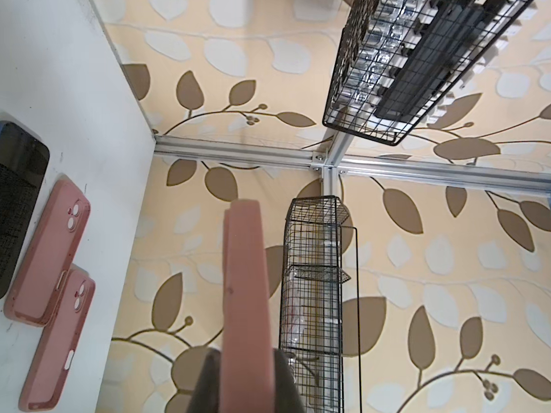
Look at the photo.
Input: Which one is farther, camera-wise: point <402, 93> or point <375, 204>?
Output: Point <375, 204>, it's more distant.
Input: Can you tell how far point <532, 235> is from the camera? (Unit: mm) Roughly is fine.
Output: It's about 813 mm away.
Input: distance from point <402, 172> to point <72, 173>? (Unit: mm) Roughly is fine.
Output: Looks like 686 mm.
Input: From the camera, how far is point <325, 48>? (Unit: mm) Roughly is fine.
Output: Point <325, 48> sits about 503 mm away.
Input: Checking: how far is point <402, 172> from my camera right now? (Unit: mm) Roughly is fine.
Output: About 802 mm.
